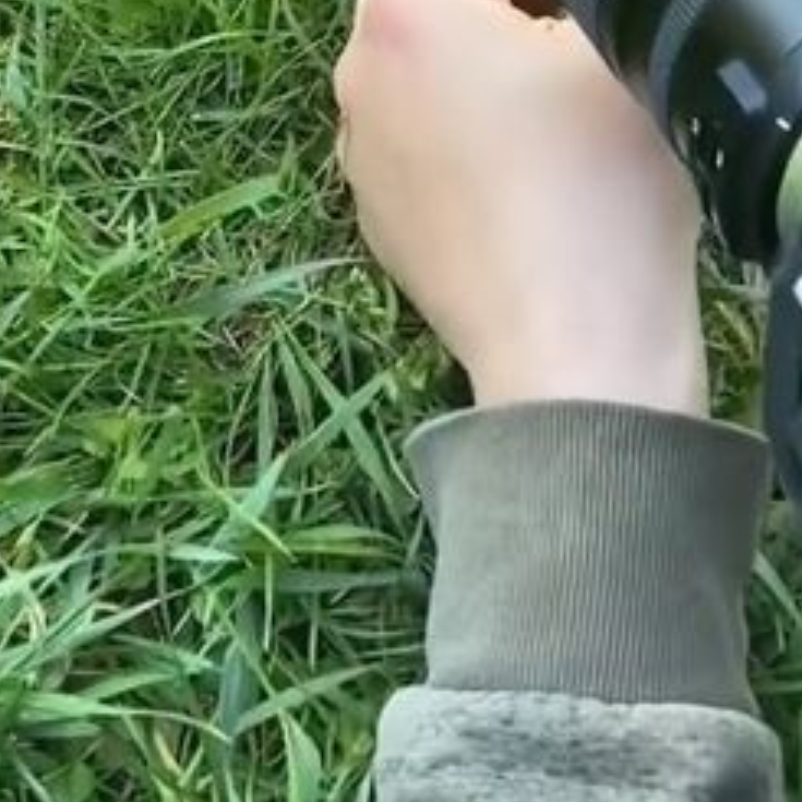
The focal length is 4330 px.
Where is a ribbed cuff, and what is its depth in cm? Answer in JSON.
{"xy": [590, 551], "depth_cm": 105.4}
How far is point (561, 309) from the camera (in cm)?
111.3
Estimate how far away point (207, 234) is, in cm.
122.1
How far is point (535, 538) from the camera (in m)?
1.060
